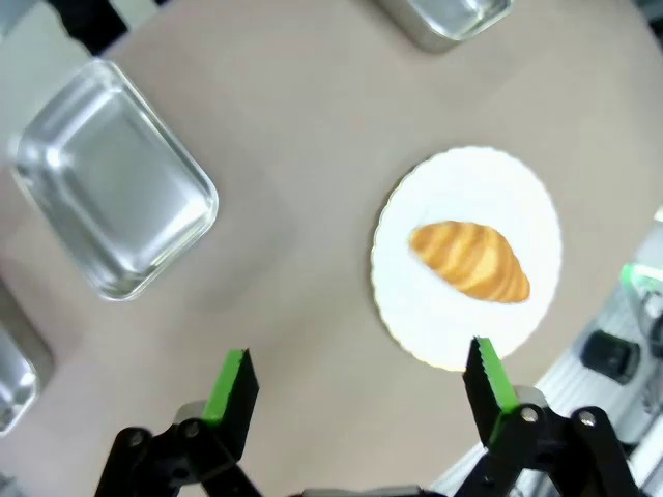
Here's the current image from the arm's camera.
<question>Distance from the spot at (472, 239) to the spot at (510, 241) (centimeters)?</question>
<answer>around 6.9 cm</answer>
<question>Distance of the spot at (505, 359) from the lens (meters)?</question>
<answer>around 0.392 m</answer>
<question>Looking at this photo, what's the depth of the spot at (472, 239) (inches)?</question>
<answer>around 12.9 in</answer>
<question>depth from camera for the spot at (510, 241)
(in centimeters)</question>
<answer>around 36.5 cm</answer>
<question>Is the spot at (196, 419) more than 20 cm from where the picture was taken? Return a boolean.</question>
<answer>false</answer>
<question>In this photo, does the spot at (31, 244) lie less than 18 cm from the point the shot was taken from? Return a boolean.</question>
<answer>false</answer>
